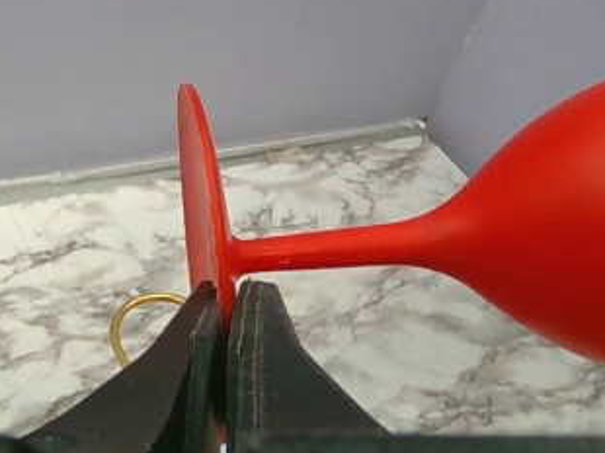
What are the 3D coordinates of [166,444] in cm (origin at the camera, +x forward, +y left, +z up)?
(7.4, 1.3, -2.1)

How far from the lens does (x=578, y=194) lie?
0.159 metres

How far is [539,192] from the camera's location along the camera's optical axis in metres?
0.163

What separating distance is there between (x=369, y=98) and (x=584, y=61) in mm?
272

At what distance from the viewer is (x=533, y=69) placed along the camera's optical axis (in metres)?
0.984

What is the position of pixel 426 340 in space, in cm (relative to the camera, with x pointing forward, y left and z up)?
(80.4, -12.8, -11.8)

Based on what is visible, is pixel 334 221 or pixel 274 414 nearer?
pixel 274 414

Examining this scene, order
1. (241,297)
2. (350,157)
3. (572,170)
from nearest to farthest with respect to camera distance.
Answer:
(241,297)
(572,170)
(350,157)

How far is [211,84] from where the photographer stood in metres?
0.857

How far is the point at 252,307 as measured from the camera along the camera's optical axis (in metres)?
0.126

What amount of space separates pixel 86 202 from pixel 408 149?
18.10 inches

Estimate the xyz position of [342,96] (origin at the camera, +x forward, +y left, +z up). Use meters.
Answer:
(0.998, -0.051, 0.169)

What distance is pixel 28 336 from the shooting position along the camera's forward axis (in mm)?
660

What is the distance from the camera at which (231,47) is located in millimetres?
831

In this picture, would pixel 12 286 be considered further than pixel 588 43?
No

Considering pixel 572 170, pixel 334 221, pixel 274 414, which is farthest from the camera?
pixel 334 221

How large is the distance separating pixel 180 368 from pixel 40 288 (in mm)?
644

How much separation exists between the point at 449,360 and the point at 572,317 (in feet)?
2.120

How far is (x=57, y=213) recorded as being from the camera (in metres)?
0.773

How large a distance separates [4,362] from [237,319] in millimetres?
576

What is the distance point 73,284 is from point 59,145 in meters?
0.168

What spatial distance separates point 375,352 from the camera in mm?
772

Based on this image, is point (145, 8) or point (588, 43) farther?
point (588, 43)
